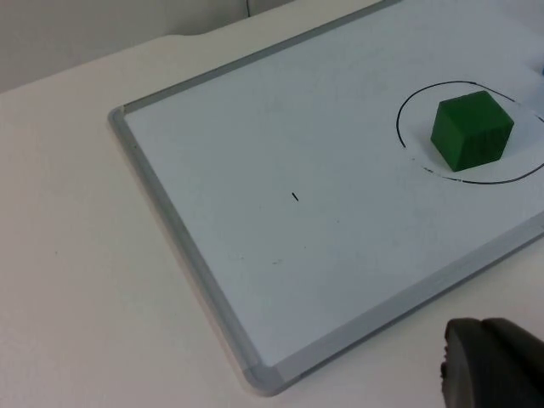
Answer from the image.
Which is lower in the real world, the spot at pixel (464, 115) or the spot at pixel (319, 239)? the spot at pixel (319, 239)
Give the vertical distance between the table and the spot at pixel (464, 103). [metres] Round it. 0.06 metres
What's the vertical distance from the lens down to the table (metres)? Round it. 0.38 metres
